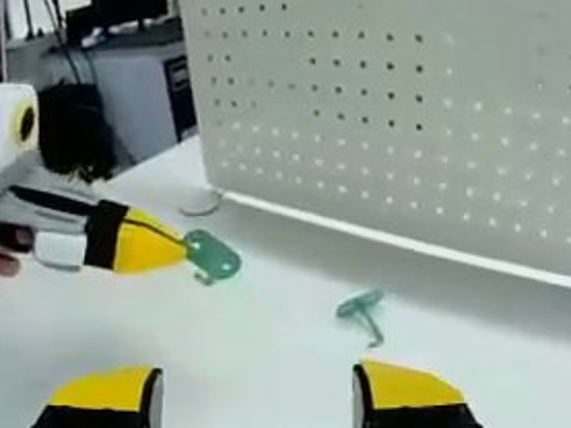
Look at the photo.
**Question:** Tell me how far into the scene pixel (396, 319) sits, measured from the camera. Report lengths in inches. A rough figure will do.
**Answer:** The camera is 14 in from pixel (396, 319).

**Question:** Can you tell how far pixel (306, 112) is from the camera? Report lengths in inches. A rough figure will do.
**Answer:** I'd say 17 in.

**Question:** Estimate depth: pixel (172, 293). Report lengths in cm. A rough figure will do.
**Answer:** Approximately 39 cm.

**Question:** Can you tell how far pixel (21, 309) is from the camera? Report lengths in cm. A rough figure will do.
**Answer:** 37 cm from the camera.

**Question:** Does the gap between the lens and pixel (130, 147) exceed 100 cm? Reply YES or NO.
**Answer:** YES

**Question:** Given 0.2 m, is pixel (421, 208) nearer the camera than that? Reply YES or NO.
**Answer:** NO

